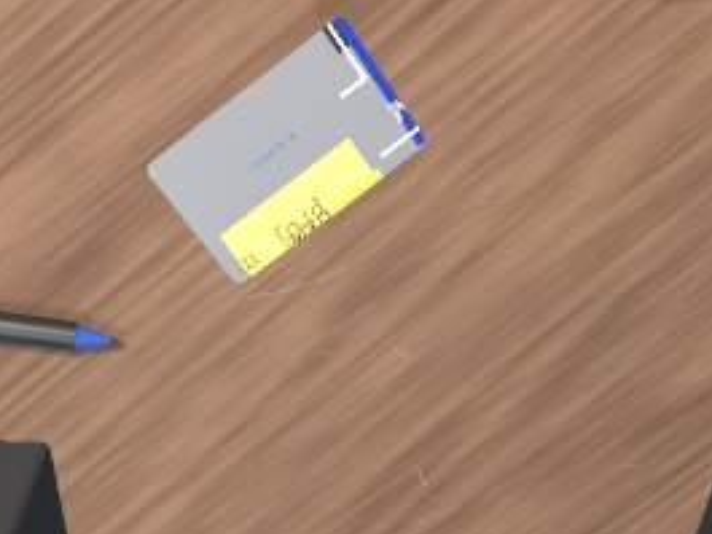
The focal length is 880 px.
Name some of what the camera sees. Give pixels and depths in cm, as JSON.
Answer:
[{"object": "card", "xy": [288, 151], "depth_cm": 31.4}]

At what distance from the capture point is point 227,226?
12.40 inches

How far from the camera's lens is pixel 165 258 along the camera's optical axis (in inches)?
12.35

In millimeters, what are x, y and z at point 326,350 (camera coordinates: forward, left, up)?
(333, 11, -32)

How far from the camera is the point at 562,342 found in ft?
1.151

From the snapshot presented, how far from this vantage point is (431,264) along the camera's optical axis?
1.095ft

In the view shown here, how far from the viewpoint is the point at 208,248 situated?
31.5 cm

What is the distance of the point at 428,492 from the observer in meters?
0.354

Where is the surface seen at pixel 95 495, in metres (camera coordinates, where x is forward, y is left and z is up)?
(0.327, 0.100, -0.088)

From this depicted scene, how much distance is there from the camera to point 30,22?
29.0 centimetres

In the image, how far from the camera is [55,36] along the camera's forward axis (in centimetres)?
29.2
